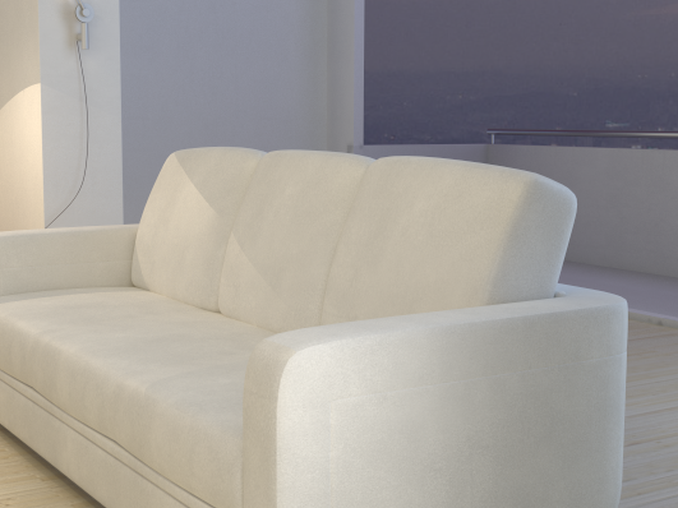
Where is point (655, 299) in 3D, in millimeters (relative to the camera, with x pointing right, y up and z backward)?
(1623, -233, -5812)

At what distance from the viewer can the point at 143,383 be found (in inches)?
98.0

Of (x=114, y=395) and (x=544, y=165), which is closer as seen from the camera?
(x=114, y=395)

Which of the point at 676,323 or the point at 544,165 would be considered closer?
the point at 676,323

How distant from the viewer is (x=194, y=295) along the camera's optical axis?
3.45 m

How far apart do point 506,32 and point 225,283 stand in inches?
299

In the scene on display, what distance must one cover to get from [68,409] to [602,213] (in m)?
4.90

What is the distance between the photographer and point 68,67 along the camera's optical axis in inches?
185

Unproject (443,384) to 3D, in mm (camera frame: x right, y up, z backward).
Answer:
(196, -245, -2118)

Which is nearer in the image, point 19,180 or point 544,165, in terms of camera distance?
point 19,180

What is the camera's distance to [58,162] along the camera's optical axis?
15.5 feet

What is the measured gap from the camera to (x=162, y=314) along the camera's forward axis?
3312 millimetres

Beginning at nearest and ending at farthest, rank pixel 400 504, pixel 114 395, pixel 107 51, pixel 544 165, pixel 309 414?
pixel 309 414 → pixel 400 504 → pixel 114 395 → pixel 107 51 → pixel 544 165

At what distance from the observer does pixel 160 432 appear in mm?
2324

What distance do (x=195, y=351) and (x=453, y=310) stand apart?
792 mm

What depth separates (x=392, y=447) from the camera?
81.4 inches

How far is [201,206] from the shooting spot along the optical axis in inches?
139

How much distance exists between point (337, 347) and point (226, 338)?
38.4 inches

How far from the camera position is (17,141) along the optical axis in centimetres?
496

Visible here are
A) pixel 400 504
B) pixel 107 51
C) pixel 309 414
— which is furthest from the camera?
pixel 107 51

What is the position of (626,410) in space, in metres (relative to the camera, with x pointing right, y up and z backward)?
(0.94, -0.51, -3.73)

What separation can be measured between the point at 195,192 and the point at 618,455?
5.53ft

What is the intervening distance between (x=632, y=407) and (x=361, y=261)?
57.8 inches
